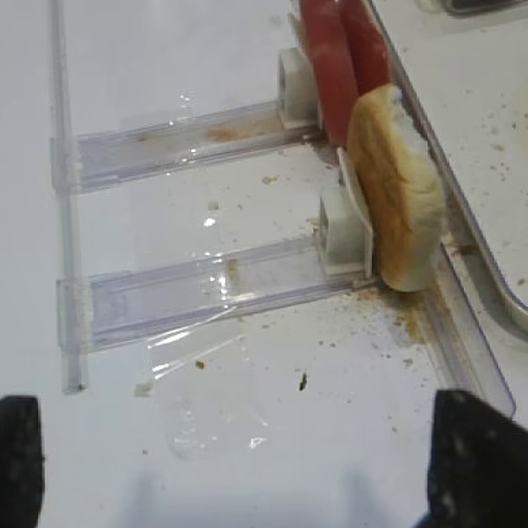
Query: What horizontal-and-vertical displacement aligns the gripper with the tomato slice at (330, 57)?
Result: 4.8 centimeters right and 5.5 centimeters up, then it's aligned.
Query: What forward distance along the approach axis separates the fingertips from the tomato slice at (330, 57)?
Result: Close to 22.9 centimeters.
